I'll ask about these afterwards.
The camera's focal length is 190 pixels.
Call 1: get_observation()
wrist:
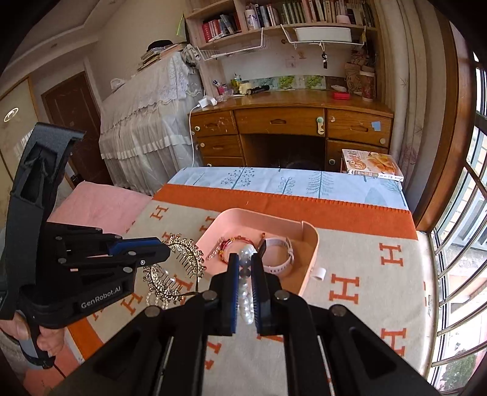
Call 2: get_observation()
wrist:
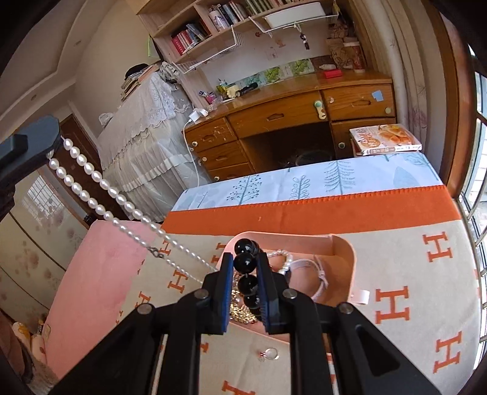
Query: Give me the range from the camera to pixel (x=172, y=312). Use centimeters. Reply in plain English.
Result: The camera's distance to pixel (x=172, y=312) comes out to 6.3 cm.
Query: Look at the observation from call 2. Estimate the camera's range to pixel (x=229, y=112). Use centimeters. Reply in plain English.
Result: Pixel (x=229, y=112) has a depth from the camera of 85.8 cm.
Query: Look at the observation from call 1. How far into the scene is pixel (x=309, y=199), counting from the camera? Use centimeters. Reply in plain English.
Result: The distance between the lens and pixel (x=309, y=199) is 37.0 cm.
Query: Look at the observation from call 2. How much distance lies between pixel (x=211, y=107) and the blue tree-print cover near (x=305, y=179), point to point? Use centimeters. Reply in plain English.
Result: Straight-line distance, pixel (x=211, y=107) to the blue tree-print cover near (x=305, y=179): 103.8 cm.
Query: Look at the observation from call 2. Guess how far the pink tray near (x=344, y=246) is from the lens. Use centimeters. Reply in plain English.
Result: Measured from the camera, the pink tray near (x=344, y=246) is 19.2 cm away.
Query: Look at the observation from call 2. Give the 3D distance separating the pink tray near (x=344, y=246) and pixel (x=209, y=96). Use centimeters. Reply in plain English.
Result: The real-world distance between the pink tray near (x=344, y=246) and pixel (x=209, y=96) is approximately 136.1 cm.
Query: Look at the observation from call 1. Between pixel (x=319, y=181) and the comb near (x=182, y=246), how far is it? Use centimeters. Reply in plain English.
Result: The segment joining the comb near (x=182, y=246) and pixel (x=319, y=181) has a length of 34.9 cm.
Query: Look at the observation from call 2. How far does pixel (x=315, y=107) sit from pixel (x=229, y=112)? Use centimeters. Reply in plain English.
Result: The segment joining pixel (x=229, y=112) and pixel (x=315, y=107) has a length of 42.6 cm.
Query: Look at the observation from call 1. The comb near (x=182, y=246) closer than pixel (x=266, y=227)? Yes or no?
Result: Yes.
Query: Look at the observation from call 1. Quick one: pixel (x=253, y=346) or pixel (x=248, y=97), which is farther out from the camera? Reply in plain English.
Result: Looking at pixel (x=248, y=97) and pixel (x=253, y=346), the one further back is pixel (x=248, y=97).
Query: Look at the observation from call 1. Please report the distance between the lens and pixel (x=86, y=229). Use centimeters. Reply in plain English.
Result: The range from the camera to pixel (x=86, y=229) is 13.1 cm.
